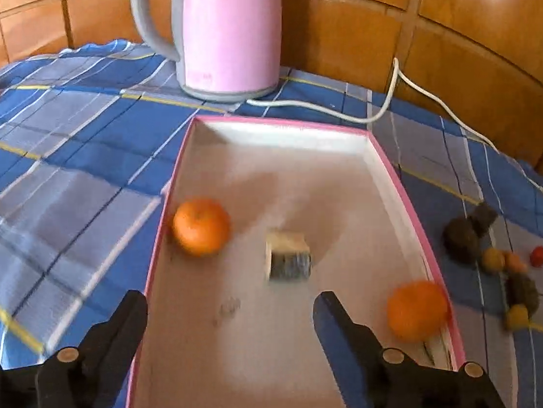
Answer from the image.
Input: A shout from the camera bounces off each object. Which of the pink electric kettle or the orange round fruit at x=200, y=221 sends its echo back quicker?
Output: The orange round fruit.
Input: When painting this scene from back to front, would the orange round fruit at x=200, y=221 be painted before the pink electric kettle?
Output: No.
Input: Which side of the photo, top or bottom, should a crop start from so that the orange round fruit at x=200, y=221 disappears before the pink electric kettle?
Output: Bottom.
